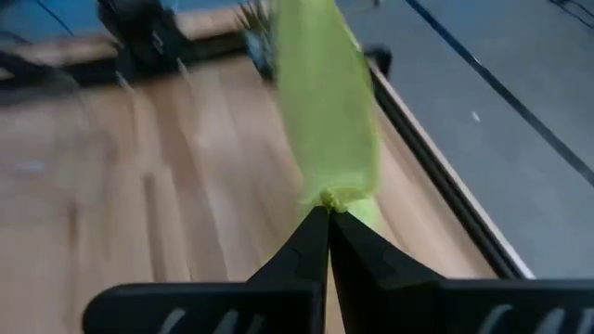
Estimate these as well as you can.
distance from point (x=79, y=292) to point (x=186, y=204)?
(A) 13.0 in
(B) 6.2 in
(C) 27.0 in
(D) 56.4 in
B
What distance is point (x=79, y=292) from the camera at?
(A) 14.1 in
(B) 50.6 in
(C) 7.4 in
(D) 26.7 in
A
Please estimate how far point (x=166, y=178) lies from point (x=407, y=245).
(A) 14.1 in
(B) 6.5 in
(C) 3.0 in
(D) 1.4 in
A
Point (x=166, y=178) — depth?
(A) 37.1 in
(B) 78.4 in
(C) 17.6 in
C
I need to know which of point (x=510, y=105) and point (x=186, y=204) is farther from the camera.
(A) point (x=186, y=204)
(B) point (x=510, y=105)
B
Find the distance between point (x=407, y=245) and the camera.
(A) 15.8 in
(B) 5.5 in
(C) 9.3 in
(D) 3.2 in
A
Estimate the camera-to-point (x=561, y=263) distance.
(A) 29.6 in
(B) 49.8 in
B
